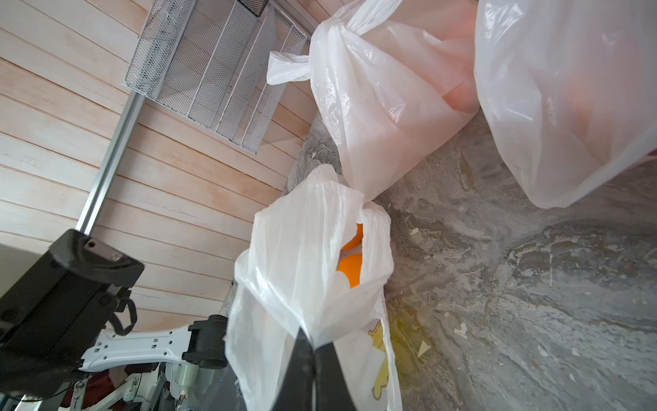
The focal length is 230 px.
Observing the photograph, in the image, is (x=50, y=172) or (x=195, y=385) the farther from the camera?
(x=195, y=385)

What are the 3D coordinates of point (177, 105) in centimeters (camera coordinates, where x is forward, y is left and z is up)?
(57.1, 34.2, 22.5)

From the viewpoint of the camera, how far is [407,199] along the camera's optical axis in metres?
0.346

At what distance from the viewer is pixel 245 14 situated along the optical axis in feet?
1.865

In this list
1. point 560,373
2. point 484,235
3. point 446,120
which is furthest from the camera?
point 446,120

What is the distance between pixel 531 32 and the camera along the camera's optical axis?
15.5cm

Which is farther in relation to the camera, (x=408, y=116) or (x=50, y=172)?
(x=50, y=172)

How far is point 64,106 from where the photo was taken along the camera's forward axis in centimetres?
53.7

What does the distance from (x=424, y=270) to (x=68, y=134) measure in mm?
812

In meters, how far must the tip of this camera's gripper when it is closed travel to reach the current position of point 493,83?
0.206

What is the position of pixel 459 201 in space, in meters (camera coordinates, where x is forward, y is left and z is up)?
(0.283, -0.178, 0.001)

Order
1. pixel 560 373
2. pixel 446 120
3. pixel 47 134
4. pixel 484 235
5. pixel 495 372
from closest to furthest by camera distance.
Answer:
1. pixel 560 373
2. pixel 495 372
3. pixel 484 235
4. pixel 446 120
5. pixel 47 134

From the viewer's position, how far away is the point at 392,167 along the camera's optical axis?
0.312 meters

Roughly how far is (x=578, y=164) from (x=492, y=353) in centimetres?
16.5

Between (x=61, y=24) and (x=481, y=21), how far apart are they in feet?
2.626

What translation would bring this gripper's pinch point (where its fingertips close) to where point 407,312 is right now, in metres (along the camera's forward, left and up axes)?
(0.195, -0.116, -0.079)

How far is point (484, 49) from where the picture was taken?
0.555ft

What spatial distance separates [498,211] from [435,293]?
0.109m

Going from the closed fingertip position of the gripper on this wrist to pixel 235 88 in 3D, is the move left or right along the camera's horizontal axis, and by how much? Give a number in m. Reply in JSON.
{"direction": "left", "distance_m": 0.211}

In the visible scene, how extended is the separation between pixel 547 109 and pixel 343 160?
0.197m

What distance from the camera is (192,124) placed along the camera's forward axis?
25.71 inches

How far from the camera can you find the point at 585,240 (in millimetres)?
190

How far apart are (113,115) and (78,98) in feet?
0.228

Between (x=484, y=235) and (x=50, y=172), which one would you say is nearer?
(x=484, y=235)

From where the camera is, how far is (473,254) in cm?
25.3

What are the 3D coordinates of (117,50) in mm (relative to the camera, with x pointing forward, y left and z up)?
(554, 478, 342)

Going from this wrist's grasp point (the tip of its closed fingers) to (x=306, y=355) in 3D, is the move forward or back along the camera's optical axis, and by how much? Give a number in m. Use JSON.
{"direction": "back", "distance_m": 0.022}
